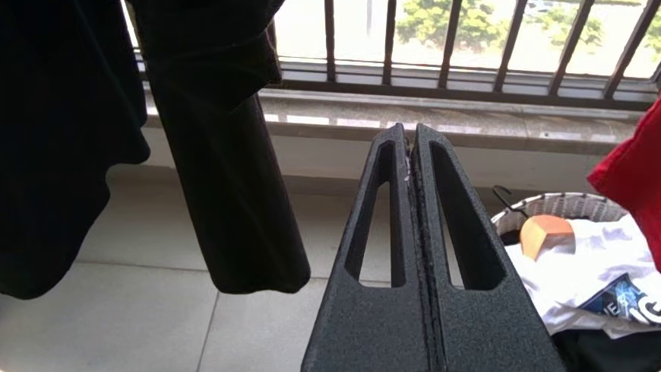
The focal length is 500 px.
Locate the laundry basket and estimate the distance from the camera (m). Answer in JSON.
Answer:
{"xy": [563, 201], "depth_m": 0.927}

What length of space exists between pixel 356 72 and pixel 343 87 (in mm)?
57

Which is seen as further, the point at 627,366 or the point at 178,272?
the point at 178,272

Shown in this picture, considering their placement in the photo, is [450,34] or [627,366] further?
[450,34]

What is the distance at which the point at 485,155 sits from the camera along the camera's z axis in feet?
3.93

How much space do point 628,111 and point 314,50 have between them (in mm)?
805

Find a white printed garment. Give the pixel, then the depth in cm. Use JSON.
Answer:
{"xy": [593, 269], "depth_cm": 79.8}

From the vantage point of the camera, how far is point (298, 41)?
121.3 cm

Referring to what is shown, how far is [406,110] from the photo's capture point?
3.996 ft

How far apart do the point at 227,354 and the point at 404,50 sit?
2.657 feet

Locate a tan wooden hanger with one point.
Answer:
[544, 232]

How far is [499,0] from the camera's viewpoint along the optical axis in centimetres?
108.4

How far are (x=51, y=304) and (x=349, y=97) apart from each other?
0.82m

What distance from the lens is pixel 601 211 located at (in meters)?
0.92

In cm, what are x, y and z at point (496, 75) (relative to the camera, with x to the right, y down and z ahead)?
(41.4, -27.4, 118.6)

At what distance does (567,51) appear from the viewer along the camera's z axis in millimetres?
1148

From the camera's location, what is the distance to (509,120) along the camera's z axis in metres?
1.18

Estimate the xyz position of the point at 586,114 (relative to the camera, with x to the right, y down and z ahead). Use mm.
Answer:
(648, -181, 1193)

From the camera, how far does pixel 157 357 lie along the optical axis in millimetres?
1051
